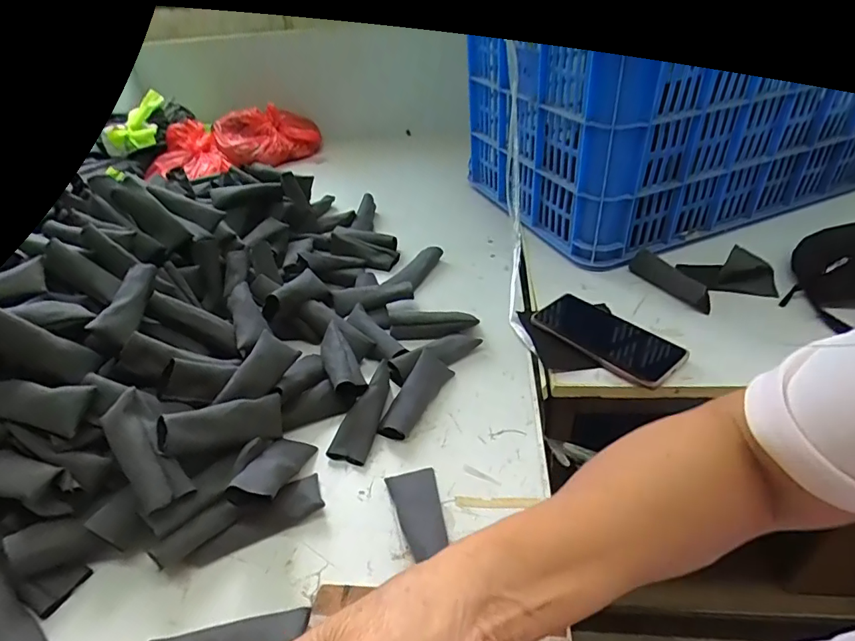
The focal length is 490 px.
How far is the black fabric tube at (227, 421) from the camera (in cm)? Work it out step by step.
Opposite edges: (158, 439), (282, 414)
Physical span ≈ 11.2 cm
Span in pixels = sqrt((282 - 158)^2 + (439 - 414)^2) = 126 px
Depth = focal length * physical span / span in pixels = 490 * 11.2 / 126 = 43.6 cm
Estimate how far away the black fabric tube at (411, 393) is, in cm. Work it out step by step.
Opposite edges: (439, 359), (382, 435)
Physical span ≈ 9.8 cm
Span in pixels = sqrt((439 - 382)^2 + (435 - 359)^2) = 95 px
Depth = focal length * physical span / span in pixels = 490 * 9.8 / 95 = 50.5 cm
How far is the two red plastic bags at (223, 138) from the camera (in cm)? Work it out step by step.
Opposite edges: (148, 167), (322, 136)
Physical span ≈ 37.6 cm
Span in pixels = sqrt((322 - 148)^2 + (167 - 136)^2) = 177 px
Depth = focal length * physical span / span in pixels = 490 * 37.6 / 177 = 104.1 cm
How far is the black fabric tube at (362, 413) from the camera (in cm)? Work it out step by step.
Opposite edges: (386, 361), (337, 459)
Physical span ≈ 10.8 cm
Span in pixels = sqrt((386 - 337)^2 + (459 - 361)^2) = 110 px
Depth = focal length * physical span / span in pixels = 490 * 10.8 / 110 = 48.1 cm
